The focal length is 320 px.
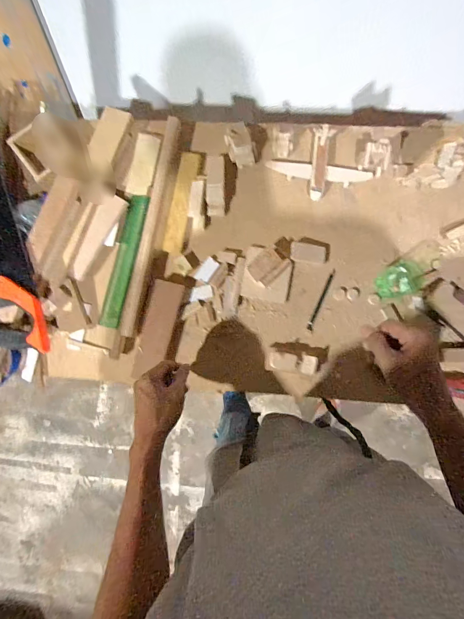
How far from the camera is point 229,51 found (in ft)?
2.88

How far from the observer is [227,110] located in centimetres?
96.3

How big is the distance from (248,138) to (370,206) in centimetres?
26.5

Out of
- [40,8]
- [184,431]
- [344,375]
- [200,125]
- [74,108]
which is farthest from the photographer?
[184,431]

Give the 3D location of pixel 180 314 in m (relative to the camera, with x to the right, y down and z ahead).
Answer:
(-0.097, 0.009, 0.602)

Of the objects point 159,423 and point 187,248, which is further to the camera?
point 187,248

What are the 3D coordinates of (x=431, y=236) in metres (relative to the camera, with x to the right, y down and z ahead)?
(0.370, -0.135, 0.586)

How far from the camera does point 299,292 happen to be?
1.940ft

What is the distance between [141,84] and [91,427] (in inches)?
51.75

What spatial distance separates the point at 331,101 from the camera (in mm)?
944

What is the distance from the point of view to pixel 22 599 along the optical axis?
4.317ft

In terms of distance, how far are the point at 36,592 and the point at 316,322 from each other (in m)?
1.70

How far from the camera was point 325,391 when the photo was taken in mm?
575

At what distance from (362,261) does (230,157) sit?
320 millimetres

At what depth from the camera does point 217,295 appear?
600mm

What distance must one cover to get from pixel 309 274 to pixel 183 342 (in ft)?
0.88

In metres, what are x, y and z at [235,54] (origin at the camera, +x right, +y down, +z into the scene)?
(0.010, -0.712, 0.879)

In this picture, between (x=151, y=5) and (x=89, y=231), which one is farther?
(x=151, y=5)

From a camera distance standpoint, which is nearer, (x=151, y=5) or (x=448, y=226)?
(x=448, y=226)

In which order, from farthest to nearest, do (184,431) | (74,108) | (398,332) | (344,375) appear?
(184,431) > (74,108) > (344,375) > (398,332)

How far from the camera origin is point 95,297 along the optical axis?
0.62 m

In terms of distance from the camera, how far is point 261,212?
24.58 inches

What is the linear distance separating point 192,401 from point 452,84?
1419 mm
